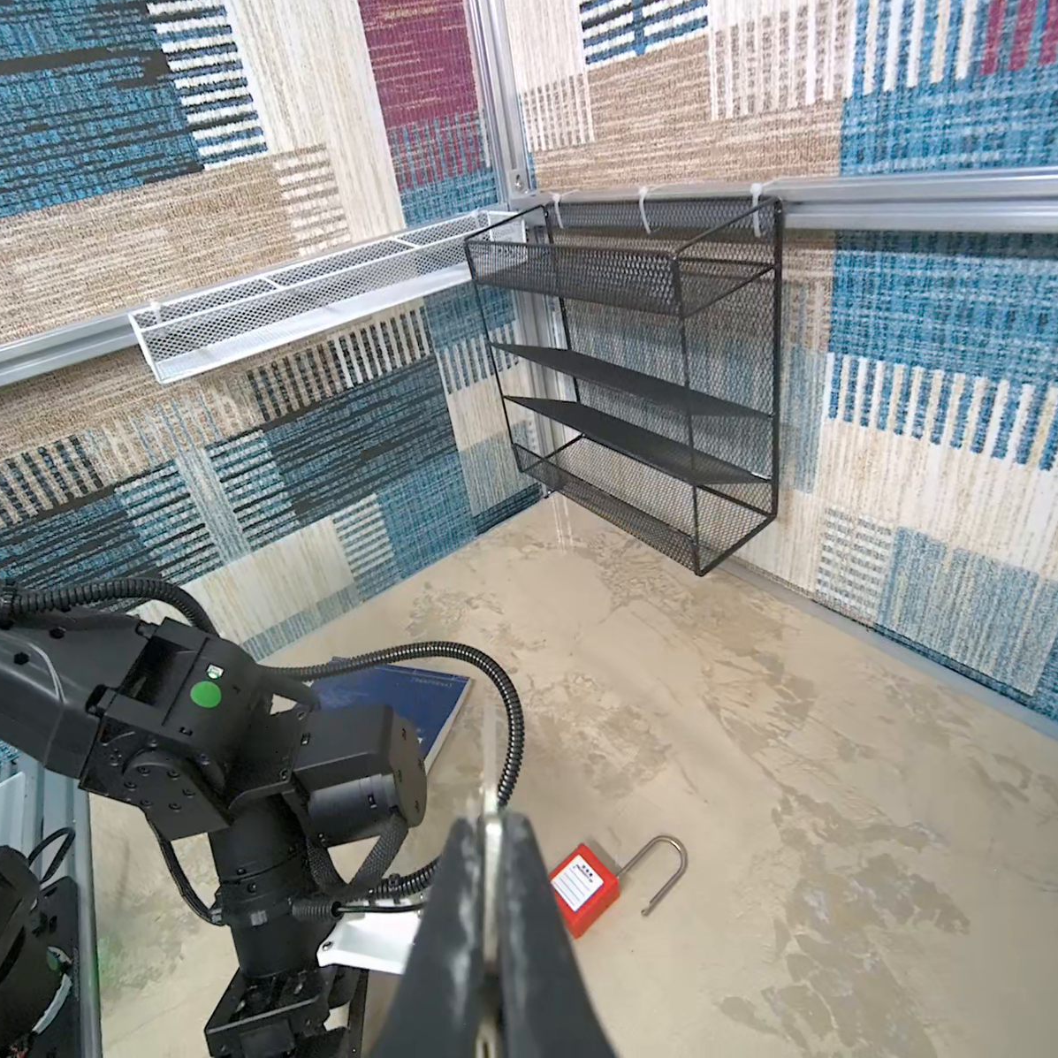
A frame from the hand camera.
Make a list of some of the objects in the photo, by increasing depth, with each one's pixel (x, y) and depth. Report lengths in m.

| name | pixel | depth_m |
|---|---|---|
| red padlock | [583, 886] | 0.439 |
| white mesh shelf | [179, 338] | 0.608 |

